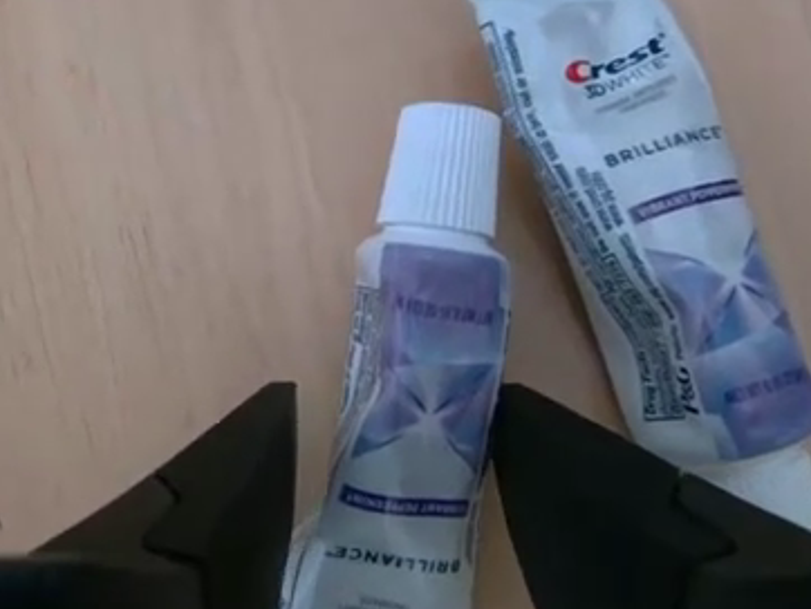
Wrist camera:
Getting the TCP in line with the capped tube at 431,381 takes 0cm to the right and 1cm up.
